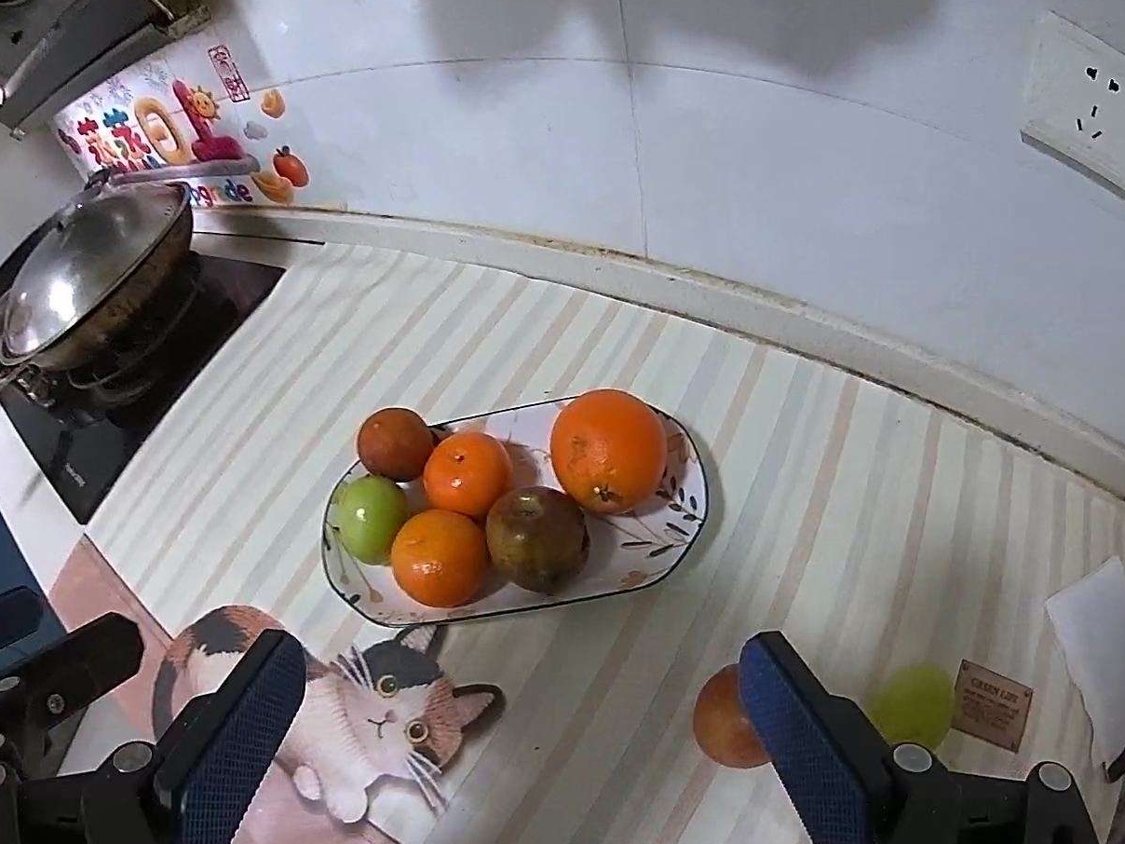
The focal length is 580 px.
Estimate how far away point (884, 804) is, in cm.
6.0
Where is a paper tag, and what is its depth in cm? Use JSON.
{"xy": [991, 708], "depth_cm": 27.2}
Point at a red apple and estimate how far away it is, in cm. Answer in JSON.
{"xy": [727, 738], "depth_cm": 27.3}
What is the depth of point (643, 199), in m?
0.423
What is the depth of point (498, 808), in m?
0.318
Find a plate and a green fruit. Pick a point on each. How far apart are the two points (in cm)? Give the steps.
Plate: at (634, 549), depth ≈ 38.2 cm
Green fruit: at (371, 506), depth ≈ 38.2 cm
Gap in the image plane ≈ 18.0 cm
Depth gap = 38.2 − 38.2 = 0.0 cm
Straight-line distance = √(gap in the image plane² + depth gap²) = √(18.0² + 0.0²) = 18.0 cm
